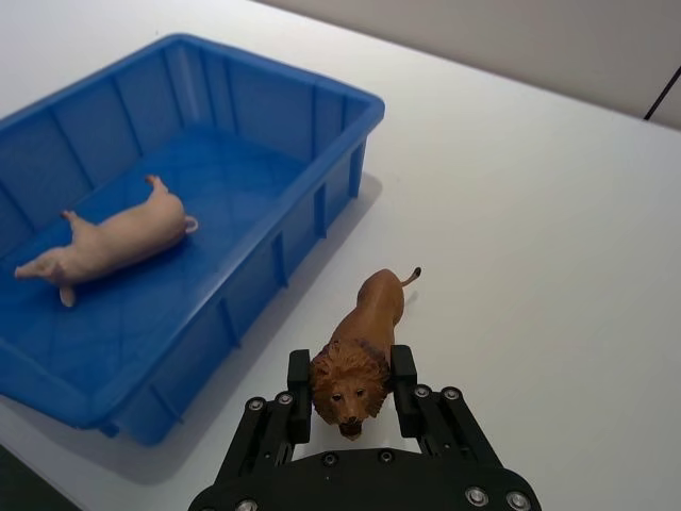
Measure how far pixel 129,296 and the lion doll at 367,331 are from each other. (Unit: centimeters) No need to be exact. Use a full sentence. The Euclidean distance from pixel 129,296 to the lion doll at 367,331 measures 16 cm.
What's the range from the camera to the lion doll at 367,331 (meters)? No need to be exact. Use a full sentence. The lion doll at 367,331 sits 0.17 m from the camera.
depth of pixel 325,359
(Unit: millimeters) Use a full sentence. Along the camera's viewing axis, pixel 325,359 is 161 mm out.
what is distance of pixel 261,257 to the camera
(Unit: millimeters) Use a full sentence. The estimated depth of pixel 261,257 from the camera is 212 mm.
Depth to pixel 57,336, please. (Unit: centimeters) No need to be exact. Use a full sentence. Pixel 57,336 lies at roughly 23 cm from the camera.
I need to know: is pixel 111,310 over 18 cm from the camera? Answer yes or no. Yes.
